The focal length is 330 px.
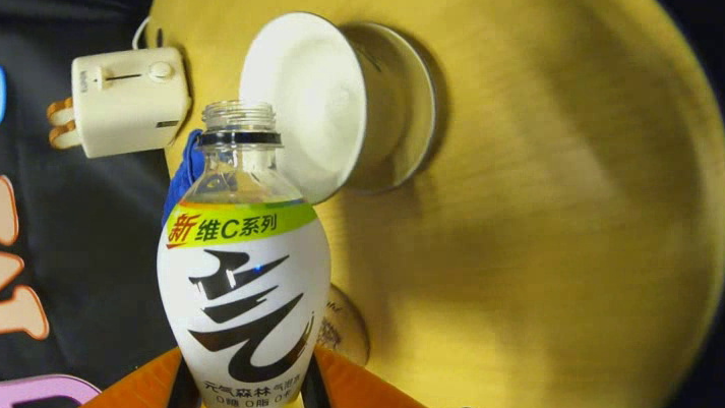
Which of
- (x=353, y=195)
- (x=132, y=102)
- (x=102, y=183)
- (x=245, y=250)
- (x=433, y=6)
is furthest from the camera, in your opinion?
(x=102, y=183)

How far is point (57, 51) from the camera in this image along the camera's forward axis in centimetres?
42.1

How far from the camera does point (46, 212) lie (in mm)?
395

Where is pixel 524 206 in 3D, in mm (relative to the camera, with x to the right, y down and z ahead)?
(79, 0, 143)

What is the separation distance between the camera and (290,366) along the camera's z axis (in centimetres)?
9.2

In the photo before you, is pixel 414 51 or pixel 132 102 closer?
pixel 414 51

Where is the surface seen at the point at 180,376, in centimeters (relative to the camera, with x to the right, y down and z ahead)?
(-6.0, 7.3, 8.9)

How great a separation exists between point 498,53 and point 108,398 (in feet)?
0.726

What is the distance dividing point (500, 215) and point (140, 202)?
0.633 metres

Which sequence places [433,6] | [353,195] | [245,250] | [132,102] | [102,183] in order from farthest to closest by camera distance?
[102,183] > [132,102] > [353,195] > [433,6] > [245,250]

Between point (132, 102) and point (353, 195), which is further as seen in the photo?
point (132, 102)

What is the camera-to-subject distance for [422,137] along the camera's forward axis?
0.168 meters

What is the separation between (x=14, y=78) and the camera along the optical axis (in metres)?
0.347

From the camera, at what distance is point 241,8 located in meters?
0.261

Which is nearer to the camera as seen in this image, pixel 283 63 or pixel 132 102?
pixel 283 63

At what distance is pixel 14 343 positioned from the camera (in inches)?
11.07

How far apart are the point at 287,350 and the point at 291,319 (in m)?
0.014

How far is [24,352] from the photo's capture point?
0.958ft

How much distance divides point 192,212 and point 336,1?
0.198 m

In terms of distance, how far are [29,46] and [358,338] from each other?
0.926m

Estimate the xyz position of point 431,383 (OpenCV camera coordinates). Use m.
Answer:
(0.058, 0.132, 0.189)

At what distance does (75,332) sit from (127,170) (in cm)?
39.6

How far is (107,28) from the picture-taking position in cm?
52.0
